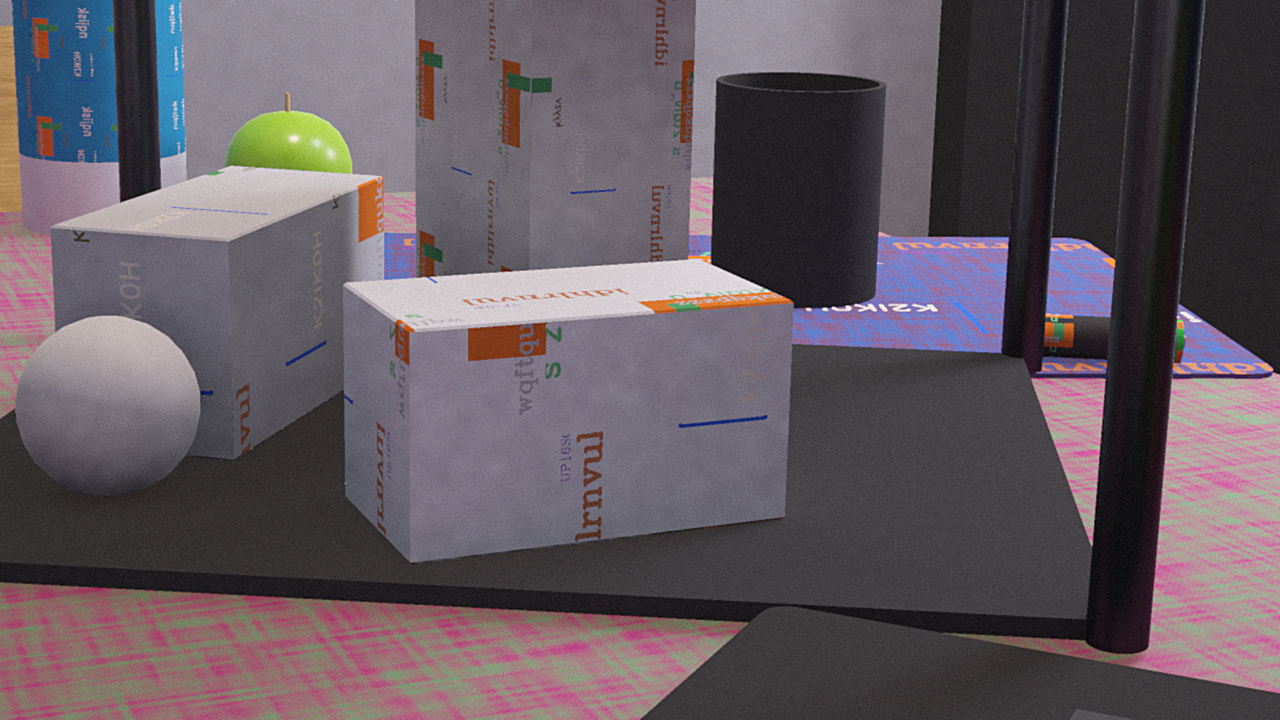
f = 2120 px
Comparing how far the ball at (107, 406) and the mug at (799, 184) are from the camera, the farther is the mug.
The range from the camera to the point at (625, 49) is 73 cm.
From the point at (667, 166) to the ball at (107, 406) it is 22 cm.
